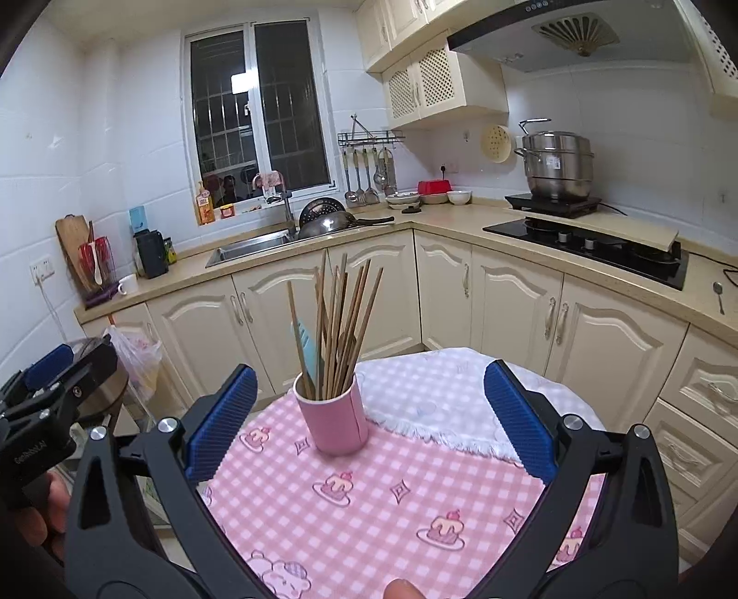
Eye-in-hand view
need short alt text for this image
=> A gripper's two blue-padded jaws on either side of a pink cup of chopsticks on a kitchen table.
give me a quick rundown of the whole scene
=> It's a kitchen with cream cabinets along two walls, white wall tiles and a dark window above the sink. In front is a table with a pink checked cover, holding a pink cup full of chopsticks. Black gripper jaws with blue pads reach in from both sides.
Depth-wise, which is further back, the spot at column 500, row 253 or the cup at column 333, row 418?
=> the spot at column 500, row 253
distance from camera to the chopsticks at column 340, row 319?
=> 37.3 cm
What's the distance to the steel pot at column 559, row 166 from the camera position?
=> 75.3 cm
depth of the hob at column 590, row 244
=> 64.4 cm
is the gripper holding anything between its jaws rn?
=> No, the jaws are open and not gripping anything.
